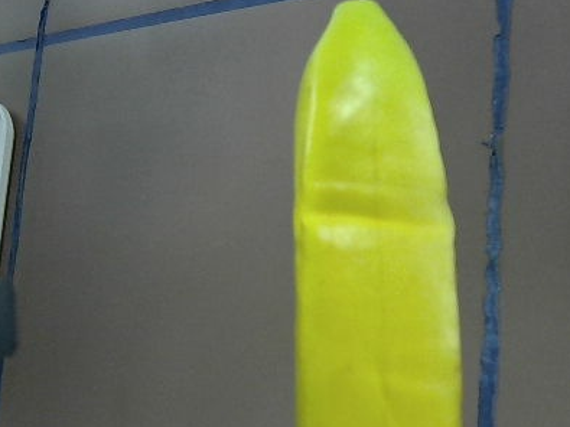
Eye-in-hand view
[request] If I'm looking through this camera, how far away is point 325,56? Answer in m.
[reply] 0.151
[request] If I'm looking through this camera, how far away is point 68,277? Answer in m.
[reply] 0.526
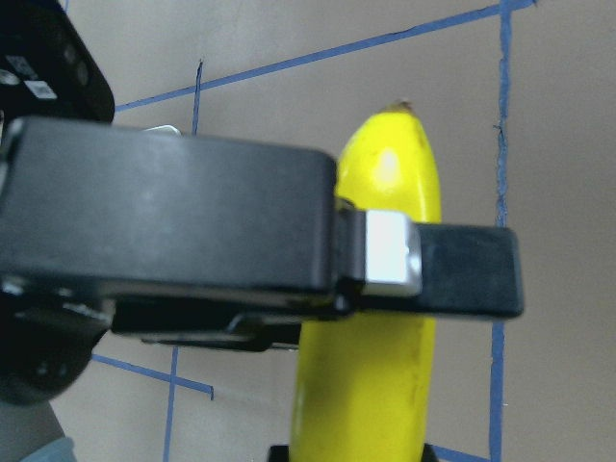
[request] If I'm looking through this camera, how far away is point 543,61? Answer in m.
[reply] 0.375
[request] If I'm looking through this camera, how far away is point 124,93? Answer in m.
[reply] 0.720
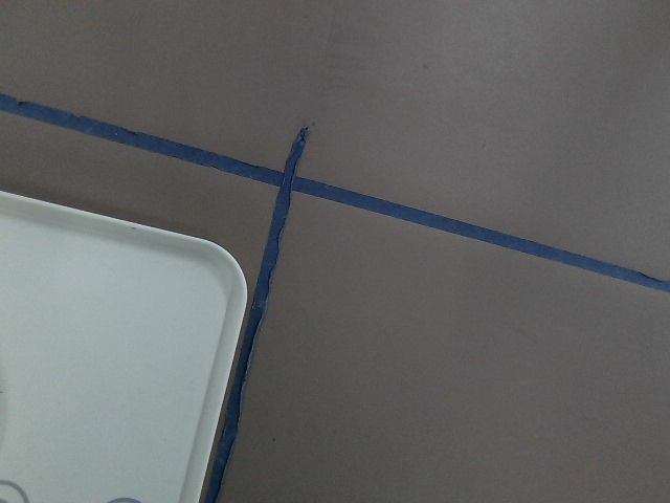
[request] If I'm looking through this camera, how far away is point 375,463? Answer in m.
[reply] 0.321
[request] If I'm looking through this camera, how far away is point 289,466? Answer in m.
[reply] 0.307
